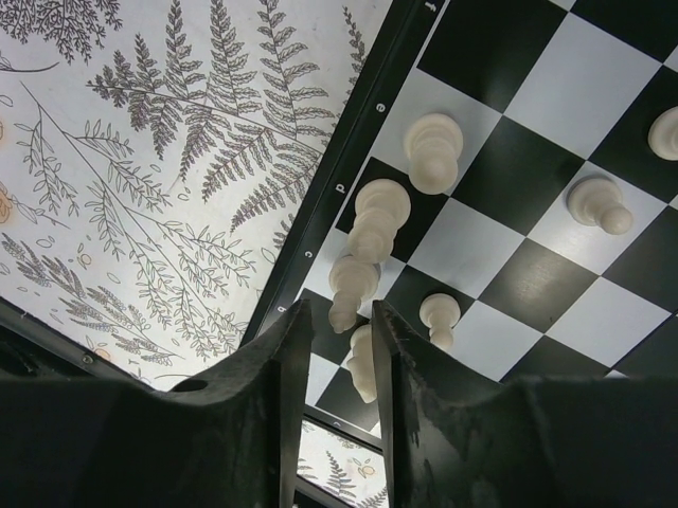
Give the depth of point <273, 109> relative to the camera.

~16.1 centimetres

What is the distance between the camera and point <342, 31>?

~14.4 centimetres

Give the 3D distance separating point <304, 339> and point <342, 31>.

~10.6 centimetres

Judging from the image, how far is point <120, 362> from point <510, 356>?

~21.7 centimetres

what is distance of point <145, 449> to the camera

~3.5 centimetres

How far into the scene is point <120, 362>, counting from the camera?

~24.6 centimetres

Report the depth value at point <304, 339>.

~12.3 centimetres

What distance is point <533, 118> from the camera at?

~13.1 centimetres

